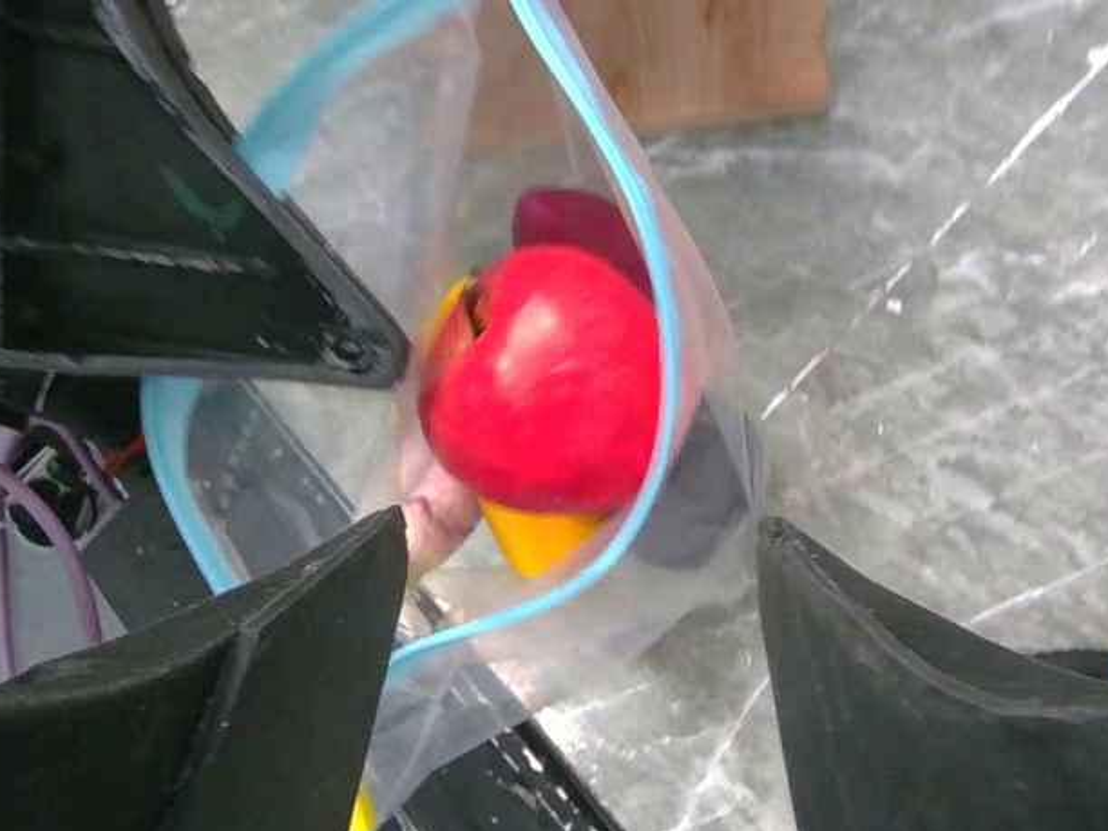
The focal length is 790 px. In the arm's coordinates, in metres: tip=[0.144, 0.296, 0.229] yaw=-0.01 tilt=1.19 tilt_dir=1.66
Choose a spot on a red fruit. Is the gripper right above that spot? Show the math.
Red fruit: at (538, 393)
Going straight down, the gripper lands at: (722, 617)
Gap right in the image ≈ -0.021 m
Gap up in the image ≈ 0.042 m
Image right, in the arm's axes = (cos(yaw), sin(yaw)) = (cos(-0.01), sin(-0.01)) = (1.000, -0.010)
Image up, in the arm's axes = (-sin(yaw), cos(yaw)) = (0.010, 1.000)
Move = gap right · image right + gap up · image up = -0.021 · (1.000, -0.010) + 0.042 · (0.010, 1.000) = (-0.021, 0.042) m
New position = tip + move = (0.144, 0.296) + (-0.021, 0.042) = (0.123, 0.338) m
Length of the move = √((-0.021)² + 0.042²) = 0.047 m
Lined up (within 0.02 m)? 0.047 ≥ 0.02, so no
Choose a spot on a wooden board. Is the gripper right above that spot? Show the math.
Wooden board: at (703, 62)
Going straight down, the gripper lands at: (722, 617)
Gap right in the image ≈ 0.005 m (measured in the arm's xy plane; from this camera angle, the point appears left of the landing spot)
Gap up in the image ≈ 0.284 m
Image right, in the arm's axes = (cos(yaw), sin(yaw)) = (cos(-0.01), sin(-0.01)) = (1.000, -0.010)
Image up, in the arm's axes = (-sin(yaw), cos(yaw)) = (0.010, 1.000)
Move = gap right · image right + gap up · image up = 0.005 · (1.000, -0.010) + 0.284 · (0.010, 1.000) = (0.008, 0.284) m
New position = tip + move = (0.144, 0.296) + (0.008, 0.284) = (0.152, 0.580) m
Length of the move = √(0.008² + 0.284²) = 0.284 m
Lined up (within 0.02 m)? 0.284 ≥ 0.02, so no
